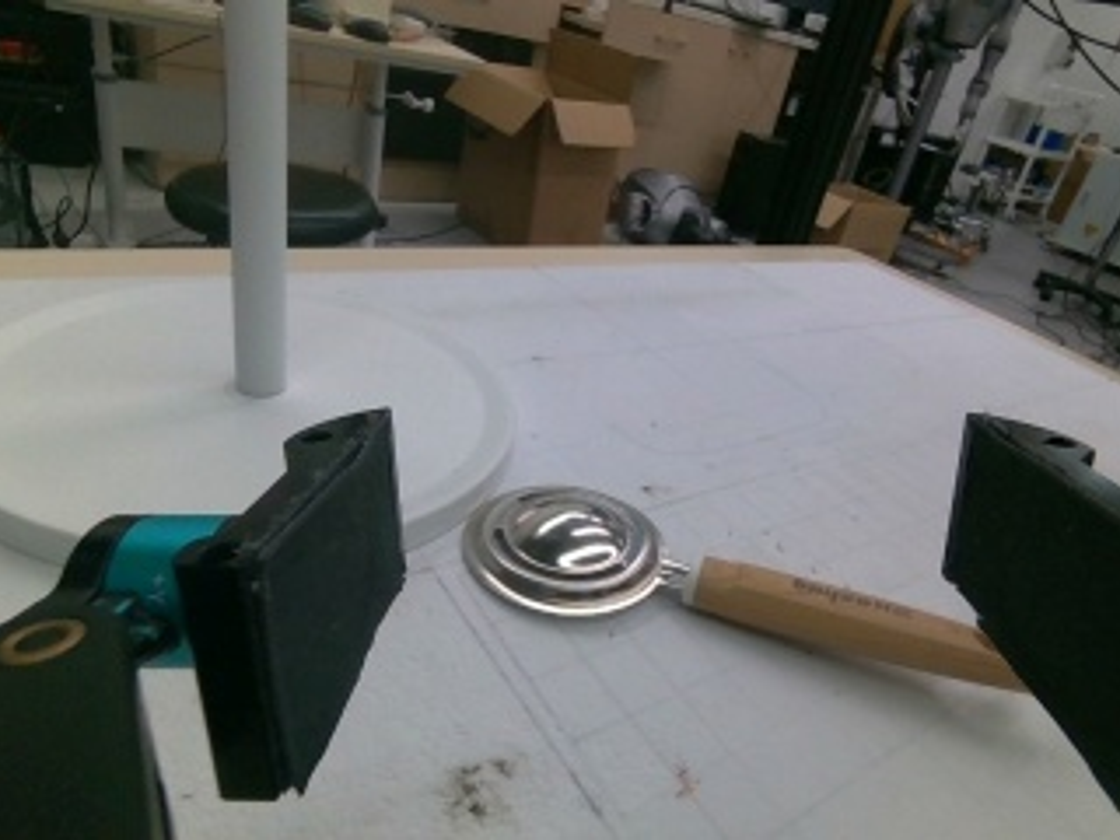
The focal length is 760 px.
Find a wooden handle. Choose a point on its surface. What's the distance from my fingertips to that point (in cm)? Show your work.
Where the fingertips would meet: at (666, 469), depth ~ 11.4 cm
Wooden handle: at (852, 621), depth ~ 24.9 cm
Ahead = object depth - fingertip depth = 24.9 - 11.4 = 13.5 cm
Right of the fingertips ~ 7.3 cm
Down from the fingertips ~ 5.9 cm
Distance = sqrt(ahead**2 + right**2 + down**2) = sqrt(13.5**2 + 7.3**2 + 5.9**2) = 16.4 cm
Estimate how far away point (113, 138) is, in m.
1.688
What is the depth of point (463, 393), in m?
0.343
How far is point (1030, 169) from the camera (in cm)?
479.7
